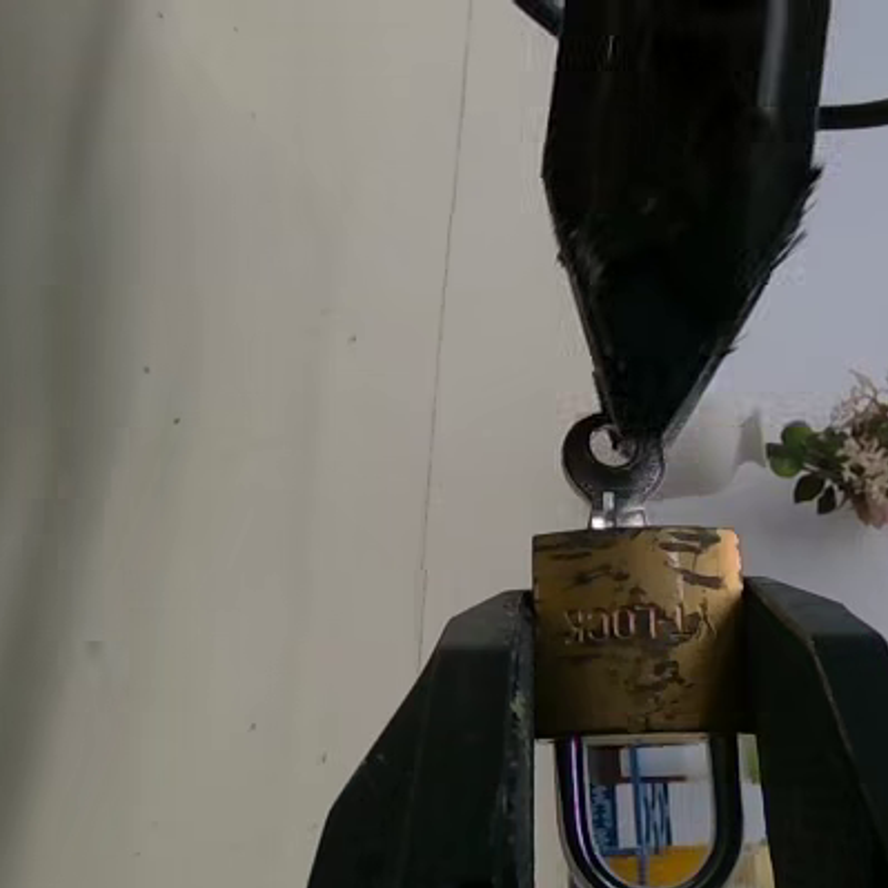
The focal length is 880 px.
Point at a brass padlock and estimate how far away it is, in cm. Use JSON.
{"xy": [637, 602], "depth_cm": 9.6}
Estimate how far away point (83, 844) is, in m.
0.16
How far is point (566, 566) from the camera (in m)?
0.10
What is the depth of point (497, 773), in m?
0.07
